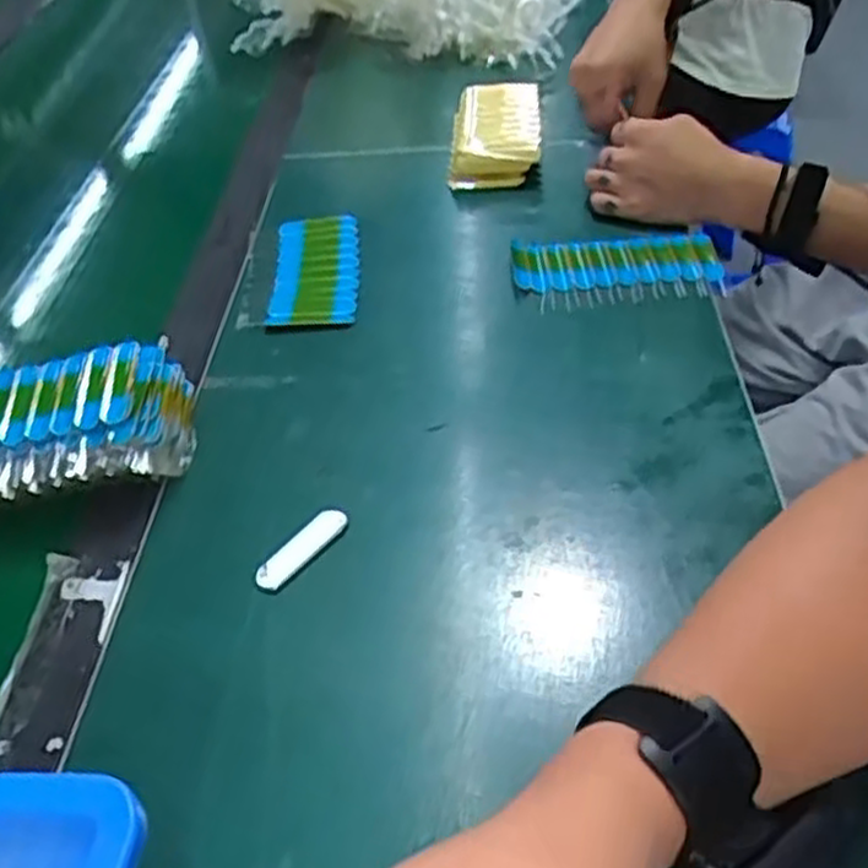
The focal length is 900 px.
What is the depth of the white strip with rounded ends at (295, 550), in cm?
48.2
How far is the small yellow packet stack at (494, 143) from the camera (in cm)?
83.2
